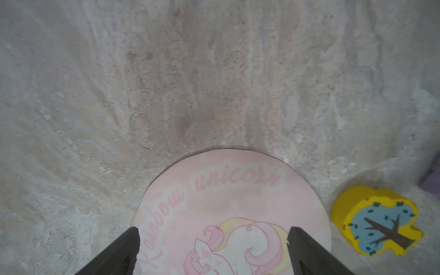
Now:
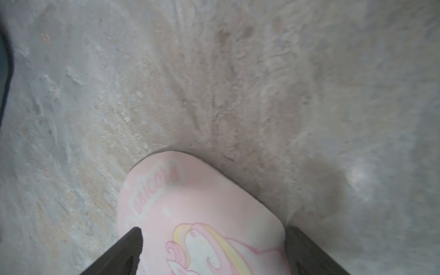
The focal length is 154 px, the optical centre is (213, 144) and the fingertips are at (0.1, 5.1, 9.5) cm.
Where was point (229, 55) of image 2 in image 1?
[138, 70]
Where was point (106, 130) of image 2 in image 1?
[22, 128]
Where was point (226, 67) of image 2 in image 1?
[136, 79]
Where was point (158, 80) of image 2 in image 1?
[79, 83]
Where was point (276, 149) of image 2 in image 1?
[177, 139]
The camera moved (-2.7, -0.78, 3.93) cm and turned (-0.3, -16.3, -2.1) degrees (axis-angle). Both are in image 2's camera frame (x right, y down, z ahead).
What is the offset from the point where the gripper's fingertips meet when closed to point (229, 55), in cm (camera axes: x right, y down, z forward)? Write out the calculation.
In image 1: (138, 70)
Lens distortion: small
With the camera's turn undone = (138, 70) rotated by (0.3, 16.3, 2.1) degrees = (189, 74)
Disparity in x = 189 - 229 = -40 px
Pixels from centre = 189 - 213 = -24 px
Depth = (focal length * move right - pixels from centre * move ahead) / disparity = (154 * (-2.7) - (-24) * 3.93) / (-40) = (-415.8 - (-94.32)) / (-40) = -321.48 / (-40) = 8.0 cm
Right of the camera: about 0.8 cm
Down from the camera: about -4.4 cm
From the fingertips = (right, down, depth) - fingertips = (0.8, -4.4, 8.0) - (0.1, 5.1, 9.5) = (0.7, -9.5, -1.5) cm
Between the fingers? no
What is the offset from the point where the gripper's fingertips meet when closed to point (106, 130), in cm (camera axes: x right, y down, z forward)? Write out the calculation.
In image 1: (22, 128)
Lens distortion: small
With the camera's turn undone = (22, 128) rotated by (0.3, 16.3, 2.1) degrees = (106, 126)
Disparity in y = 126 - 130 = -4 px, too small to triangulate
Depth by eye: about 12.5 cm
Right of the camera = (x - centre x) * depth / focal length = (106 - 213) * 12.5 / 154 = -8.7 cm
Down from the camera = (y - centre y) * depth / focal length = (130 - 144) * 12.5 / 154 = -1.1 cm
From the fingertips = (right, down, depth) - fingertips = (-8.7, -1.1, 12.5) - (0.1, 5.1, 9.5) = (-8.8, -6.2, 3.0) cm
Between the fingers? no
